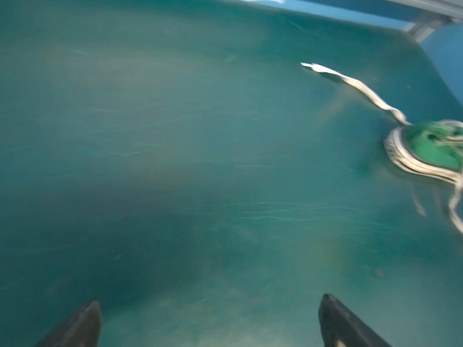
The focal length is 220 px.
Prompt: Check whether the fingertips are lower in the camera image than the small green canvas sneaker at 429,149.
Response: yes

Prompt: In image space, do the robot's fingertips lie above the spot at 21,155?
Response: no

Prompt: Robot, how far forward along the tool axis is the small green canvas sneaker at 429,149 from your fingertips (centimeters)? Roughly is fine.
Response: 22

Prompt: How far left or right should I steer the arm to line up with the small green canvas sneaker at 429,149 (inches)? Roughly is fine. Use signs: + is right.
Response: 12

